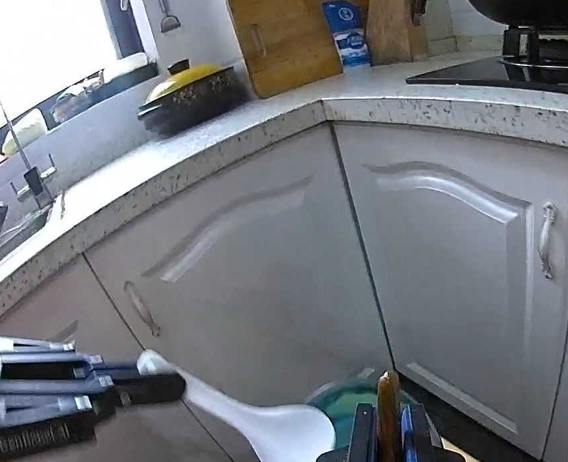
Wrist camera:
(1) The surface at (449, 317) is it farther from camera than the surface at (395, 460)? Write 1 for yes and 0 for no.
Solution: 1
(2) dist the surface at (449, 317) to the surface at (395, 460)? Tell me briefly.
Solution: Best guess: 66.0 centimeters.
(3) How far back from the lens is the surface at (278, 404)? Tell me briefly.
Solution: Roughly 82.2 centimeters from the viewpoint.
(4) How much farther than the surface at (539, 303) is the surface at (207, 179) from the camera? Tell me briefly.
Solution: Just about 14.9 centimeters.
(5) Report the depth value at the surface at (501, 383). Tell me briefly.
Solution: Around 63.7 centimeters.
(6) the depth at the surface at (451, 123)? Tell me briefly.
Solution: 46.8 centimeters.
(7) How far is the surface at (451, 123) located from the surface at (501, 383)? Tell me briefly.
Solution: roughly 48.9 centimeters
